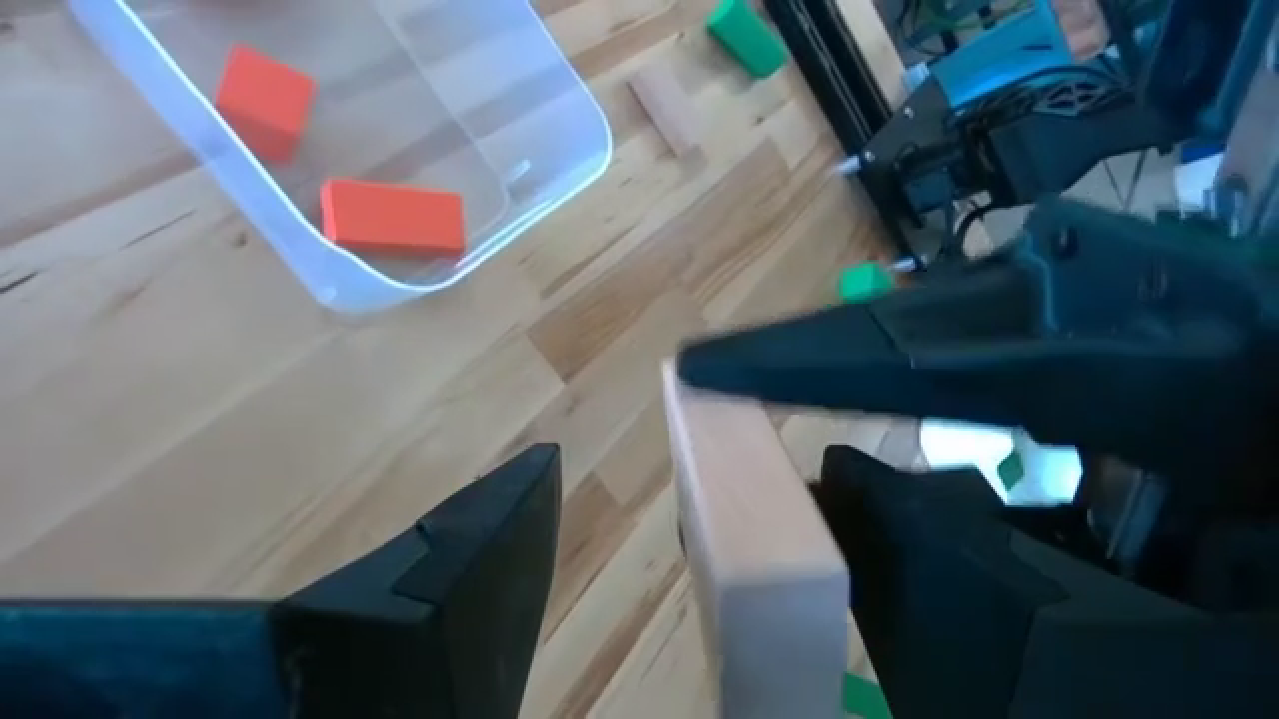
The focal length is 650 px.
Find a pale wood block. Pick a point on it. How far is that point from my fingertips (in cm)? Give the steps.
Where the fingertips would meet: pixel (704, 479), depth ~ 11.0 cm
Pale wood block: pixel (654, 82), depth ~ 44.1 cm
Forward = object depth - fingertip depth = 44.1 - 11.0 = 33.1 cm
Right of the fingertips ~ -0.3 cm
Down from the fingertips ~ -21.2 cm
Distance = sqrt(forward**2 + right**2 + down**2) = sqrt(33.1**2 + (-0.3)**2 + (-21.2)**2) = 39.3 cm
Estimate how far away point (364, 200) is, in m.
0.289
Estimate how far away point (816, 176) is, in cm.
54.3
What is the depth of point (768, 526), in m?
0.082
